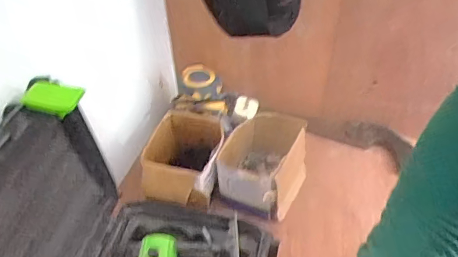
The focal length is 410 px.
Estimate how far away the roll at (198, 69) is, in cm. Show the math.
Opposite edges: (181, 75), (216, 75)
Actual size: about 6.1 cm
Size in pixels = 216 - 181 = 35 px
Depth = focal length * actual size / size in pixels = 410 * 6.1 / 35 = 71.5 cm
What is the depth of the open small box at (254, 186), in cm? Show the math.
Opposite edges: (267, 111), (267, 216)
Actual size: about 17.3 cm
Size in pixels = 216 - 111 = 105 px
Depth = focal length * actual size / size in pixels = 410 * 17.3 / 105 = 67.6 cm
